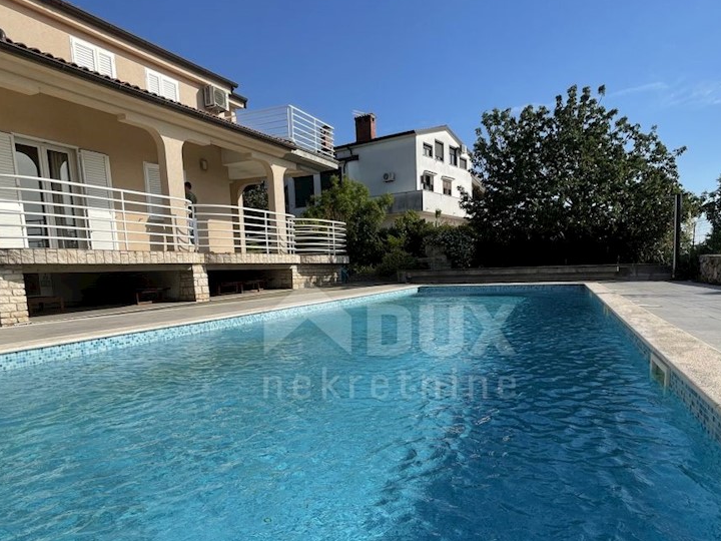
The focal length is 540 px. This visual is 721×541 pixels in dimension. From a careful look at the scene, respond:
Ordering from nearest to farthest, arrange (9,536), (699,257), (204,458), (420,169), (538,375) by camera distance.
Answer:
1. (9,536)
2. (204,458)
3. (538,375)
4. (699,257)
5. (420,169)

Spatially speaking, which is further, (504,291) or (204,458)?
(504,291)

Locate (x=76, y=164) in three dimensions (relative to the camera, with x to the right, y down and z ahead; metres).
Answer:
(-6.52, -2.34, 13.34)

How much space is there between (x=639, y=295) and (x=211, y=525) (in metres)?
11.7

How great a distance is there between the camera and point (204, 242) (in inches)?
653

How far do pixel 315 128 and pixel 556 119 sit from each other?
915cm

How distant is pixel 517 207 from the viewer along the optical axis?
70.1ft

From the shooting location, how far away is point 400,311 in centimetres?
1334

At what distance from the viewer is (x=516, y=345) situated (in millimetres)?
7972

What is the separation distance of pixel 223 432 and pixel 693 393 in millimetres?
3693

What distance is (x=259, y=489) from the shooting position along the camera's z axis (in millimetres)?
3301

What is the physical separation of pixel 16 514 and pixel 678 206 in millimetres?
18435

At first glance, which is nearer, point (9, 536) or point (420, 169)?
point (9, 536)

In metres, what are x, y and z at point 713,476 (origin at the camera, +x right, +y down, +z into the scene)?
(2.06, 1.20, 2.93)

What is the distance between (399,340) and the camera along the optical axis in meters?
8.89

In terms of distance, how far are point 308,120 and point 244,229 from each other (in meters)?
5.13

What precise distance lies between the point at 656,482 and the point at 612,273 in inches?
693

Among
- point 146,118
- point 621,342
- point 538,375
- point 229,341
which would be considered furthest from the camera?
point 146,118

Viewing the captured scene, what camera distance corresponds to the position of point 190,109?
13.7 meters

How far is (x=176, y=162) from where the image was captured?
13887mm

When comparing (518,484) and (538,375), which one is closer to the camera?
(518,484)

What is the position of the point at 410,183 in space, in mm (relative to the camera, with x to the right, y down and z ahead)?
(2833, -4636, 30809)

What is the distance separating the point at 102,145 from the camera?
13925mm
